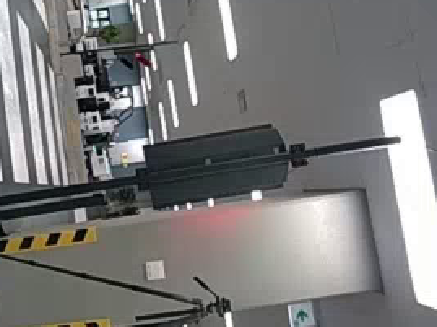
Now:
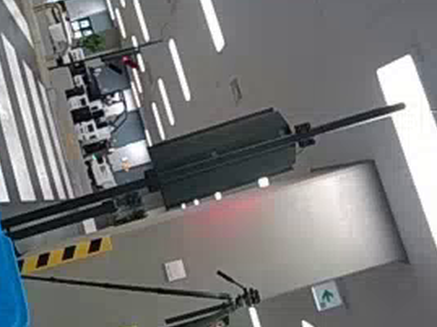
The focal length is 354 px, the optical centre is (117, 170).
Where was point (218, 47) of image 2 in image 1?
[230, 57]
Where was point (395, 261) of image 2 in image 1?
[371, 290]
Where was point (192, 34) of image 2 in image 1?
[207, 40]
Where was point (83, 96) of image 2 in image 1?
[92, 86]
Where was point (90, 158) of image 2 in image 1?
[90, 149]
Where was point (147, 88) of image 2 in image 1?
[156, 87]
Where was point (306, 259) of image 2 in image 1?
[284, 277]
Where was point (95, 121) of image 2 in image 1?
[100, 112]
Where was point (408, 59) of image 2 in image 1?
[412, 94]
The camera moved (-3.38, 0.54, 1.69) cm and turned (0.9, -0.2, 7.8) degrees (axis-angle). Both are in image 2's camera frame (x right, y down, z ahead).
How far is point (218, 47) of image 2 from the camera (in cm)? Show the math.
Match in image 1: (230, 57)
Lens distortion: small
With the camera's turn undone = (230, 57) rotated by (-0.9, 0.2, -7.8) degrees = (215, 49)
Shift in x = 215 - 218 = -3 px, too small to triangulate
Estimated depth: about 471.4 cm
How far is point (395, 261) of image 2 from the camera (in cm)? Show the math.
Match in image 1: (371, 290)
Lens distortion: small
With the camera's turn undone = (371, 290) rotated by (-0.9, 0.2, -7.8) degrees = (389, 261)
Shift in x = 389 - 395 = -6 px, too small to triangulate
Estimated depth: about 239.0 cm
